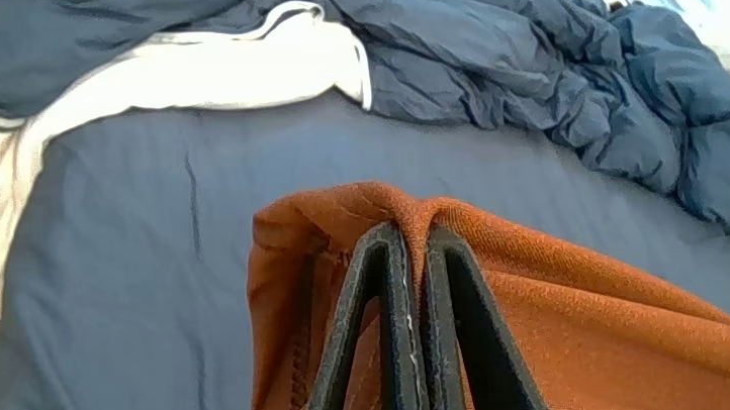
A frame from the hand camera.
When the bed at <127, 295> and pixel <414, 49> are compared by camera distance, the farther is pixel <414, 49>.
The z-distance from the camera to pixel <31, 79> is 833 millimeters.
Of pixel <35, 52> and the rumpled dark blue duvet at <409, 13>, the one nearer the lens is pixel <35, 52>.
